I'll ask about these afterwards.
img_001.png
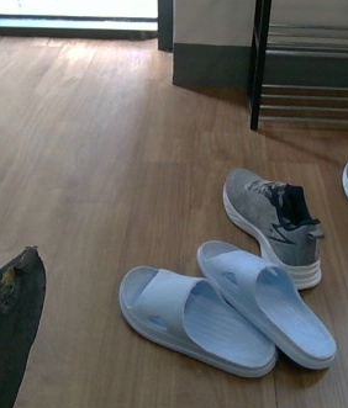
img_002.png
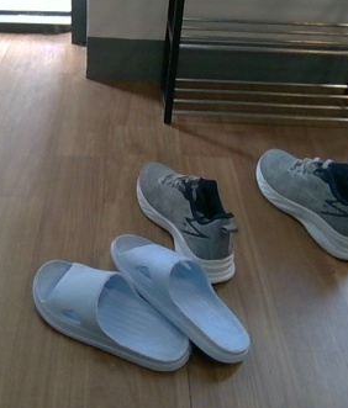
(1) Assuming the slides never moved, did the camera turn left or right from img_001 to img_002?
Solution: right
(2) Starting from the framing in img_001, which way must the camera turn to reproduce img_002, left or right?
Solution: right
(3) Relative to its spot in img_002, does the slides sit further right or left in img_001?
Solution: right
